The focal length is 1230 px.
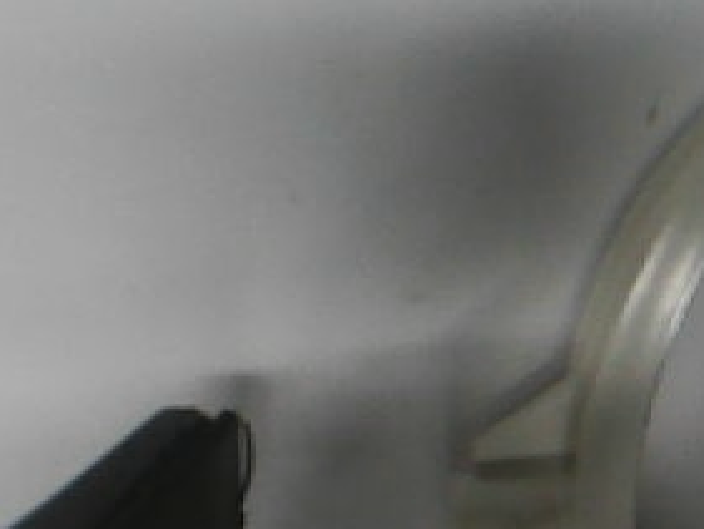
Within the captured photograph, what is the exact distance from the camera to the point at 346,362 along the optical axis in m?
0.138

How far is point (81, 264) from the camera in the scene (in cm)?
13.9

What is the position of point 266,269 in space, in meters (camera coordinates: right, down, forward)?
(-0.009, 0.000, 0.138)

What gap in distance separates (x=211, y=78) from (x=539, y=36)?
0.120ft

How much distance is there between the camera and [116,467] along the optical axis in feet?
0.353

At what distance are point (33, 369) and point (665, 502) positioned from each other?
7.1 centimetres

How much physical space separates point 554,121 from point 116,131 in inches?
1.89

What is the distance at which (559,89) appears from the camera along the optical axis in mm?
136

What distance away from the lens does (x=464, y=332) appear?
138mm

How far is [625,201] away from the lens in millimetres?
136

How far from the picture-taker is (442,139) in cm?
13.7

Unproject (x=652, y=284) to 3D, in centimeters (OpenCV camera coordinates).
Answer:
(2.9, 0.2, 11.8)

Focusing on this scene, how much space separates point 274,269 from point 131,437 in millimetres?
30

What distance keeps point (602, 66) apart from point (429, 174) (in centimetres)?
2.3

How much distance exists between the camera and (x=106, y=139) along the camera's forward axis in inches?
5.43

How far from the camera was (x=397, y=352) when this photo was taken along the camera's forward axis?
0.138 meters

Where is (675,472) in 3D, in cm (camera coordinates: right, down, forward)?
(3.6, 2.4, 13.7)

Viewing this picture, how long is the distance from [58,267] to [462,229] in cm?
4.4
